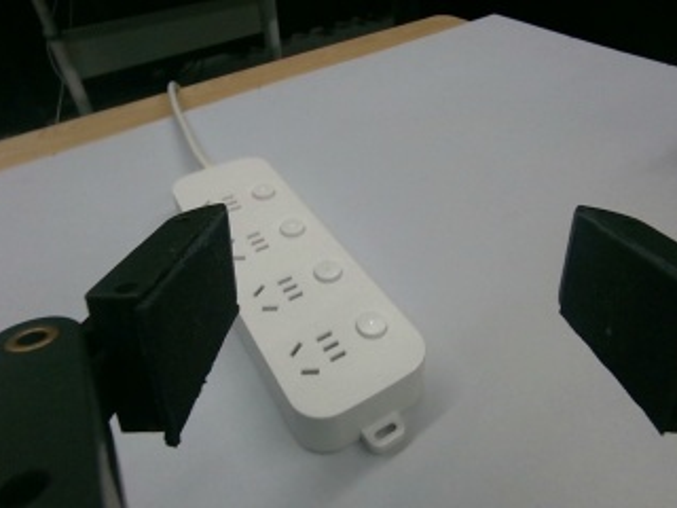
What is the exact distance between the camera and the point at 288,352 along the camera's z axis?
0.210 meters

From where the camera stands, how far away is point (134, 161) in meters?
0.394

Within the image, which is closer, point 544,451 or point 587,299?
point 587,299

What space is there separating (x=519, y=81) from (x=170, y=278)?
505 mm

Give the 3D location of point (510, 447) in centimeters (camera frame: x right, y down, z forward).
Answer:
(7.8, 8.7, 20.2)

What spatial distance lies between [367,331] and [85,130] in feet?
1.318

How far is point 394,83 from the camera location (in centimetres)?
49.5

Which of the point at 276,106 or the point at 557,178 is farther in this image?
the point at 276,106

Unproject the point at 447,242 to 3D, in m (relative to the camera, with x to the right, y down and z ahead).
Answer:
(0.073, -0.008, 0.305)

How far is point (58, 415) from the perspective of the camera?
57mm

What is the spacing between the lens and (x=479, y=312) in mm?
260

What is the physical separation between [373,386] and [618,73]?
0.497 metres

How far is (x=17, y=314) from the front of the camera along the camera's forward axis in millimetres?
276

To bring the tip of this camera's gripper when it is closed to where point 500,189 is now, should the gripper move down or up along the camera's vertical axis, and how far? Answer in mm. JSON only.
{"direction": "up", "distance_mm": 45}

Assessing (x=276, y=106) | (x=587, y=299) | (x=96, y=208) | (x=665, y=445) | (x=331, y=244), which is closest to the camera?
(x=587, y=299)

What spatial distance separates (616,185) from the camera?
344mm

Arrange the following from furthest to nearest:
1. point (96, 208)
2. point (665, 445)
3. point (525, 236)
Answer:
point (96, 208)
point (525, 236)
point (665, 445)

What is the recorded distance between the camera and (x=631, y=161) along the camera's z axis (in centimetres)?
36.6

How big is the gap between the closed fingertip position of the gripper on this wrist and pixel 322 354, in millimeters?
114

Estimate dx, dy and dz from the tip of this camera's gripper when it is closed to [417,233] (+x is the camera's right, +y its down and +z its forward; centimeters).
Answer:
(4.3, -0.9, 20.5)

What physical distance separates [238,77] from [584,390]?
0.501 meters

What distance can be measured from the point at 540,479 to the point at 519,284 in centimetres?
11.6

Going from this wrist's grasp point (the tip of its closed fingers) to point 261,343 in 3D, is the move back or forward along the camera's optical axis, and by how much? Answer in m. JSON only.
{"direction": "forward", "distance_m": 0.107}

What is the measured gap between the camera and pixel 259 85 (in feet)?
1.755

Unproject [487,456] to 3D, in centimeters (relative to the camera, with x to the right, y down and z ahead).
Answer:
(6.7, 9.0, 20.0)

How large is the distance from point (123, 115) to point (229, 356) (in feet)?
1.168

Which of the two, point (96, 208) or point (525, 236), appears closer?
point (525, 236)
